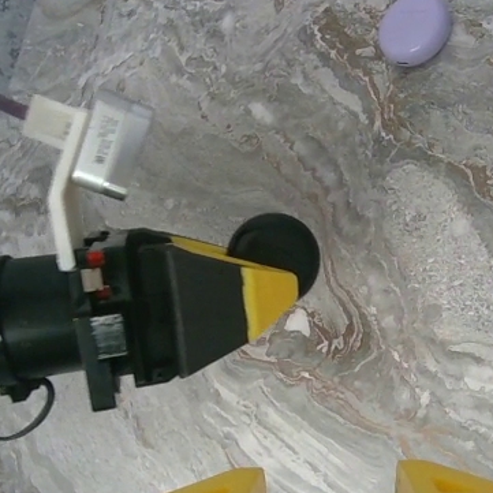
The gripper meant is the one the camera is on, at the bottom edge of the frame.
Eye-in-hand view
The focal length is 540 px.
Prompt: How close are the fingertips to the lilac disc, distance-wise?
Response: 335 mm

